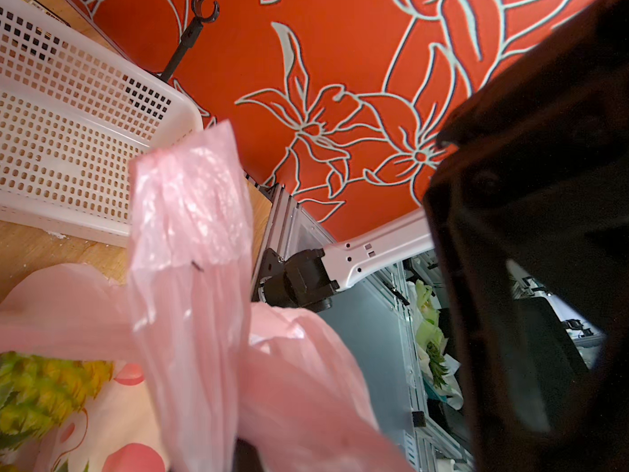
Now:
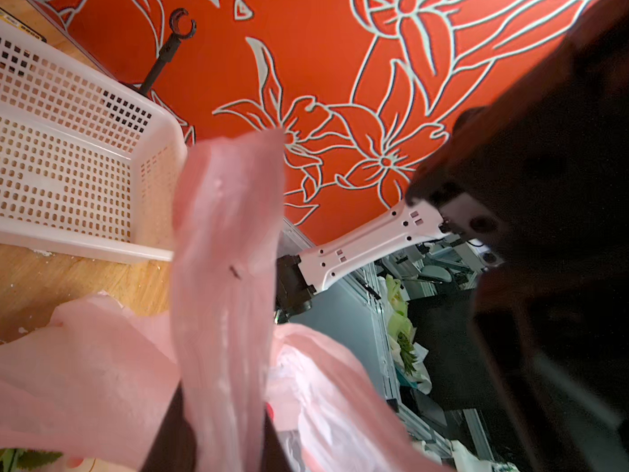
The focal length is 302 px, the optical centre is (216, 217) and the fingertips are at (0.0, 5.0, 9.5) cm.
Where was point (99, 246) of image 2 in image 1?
[114, 230]
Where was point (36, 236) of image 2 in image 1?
[50, 217]
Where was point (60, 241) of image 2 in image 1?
[74, 223]
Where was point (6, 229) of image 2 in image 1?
[22, 208]
